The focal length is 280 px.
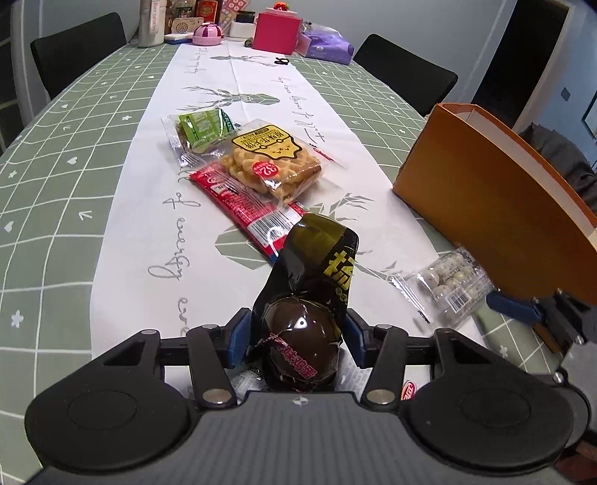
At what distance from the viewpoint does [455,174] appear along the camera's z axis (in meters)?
0.235

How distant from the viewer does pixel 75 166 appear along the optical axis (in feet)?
0.708

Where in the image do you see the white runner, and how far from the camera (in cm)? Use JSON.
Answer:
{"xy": [157, 209], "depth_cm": 20.8}

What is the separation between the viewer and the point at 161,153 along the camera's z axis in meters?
0.254

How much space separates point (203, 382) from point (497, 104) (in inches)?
120.34

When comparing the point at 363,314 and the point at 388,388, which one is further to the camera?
the point at 363,314

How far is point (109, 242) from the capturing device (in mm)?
176

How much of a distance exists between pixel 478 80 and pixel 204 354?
1.749m

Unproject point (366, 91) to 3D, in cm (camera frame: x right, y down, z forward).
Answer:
(15.6, -36.7, 55.9)

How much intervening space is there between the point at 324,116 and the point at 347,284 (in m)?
0.341

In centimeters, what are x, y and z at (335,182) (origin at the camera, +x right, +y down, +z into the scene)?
(3.8, -7.0, 28.5)

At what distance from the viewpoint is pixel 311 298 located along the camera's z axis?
133 mm

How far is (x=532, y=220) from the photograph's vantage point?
0.190 metres

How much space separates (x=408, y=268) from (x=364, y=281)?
0.051 meters

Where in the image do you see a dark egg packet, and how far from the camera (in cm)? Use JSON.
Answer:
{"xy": [304, 306], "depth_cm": 12.9}

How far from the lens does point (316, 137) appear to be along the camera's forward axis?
13.38 inches

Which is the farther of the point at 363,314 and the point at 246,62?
the point at 246,62

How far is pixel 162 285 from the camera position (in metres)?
0.169

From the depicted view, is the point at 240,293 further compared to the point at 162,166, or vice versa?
the point at 162,166
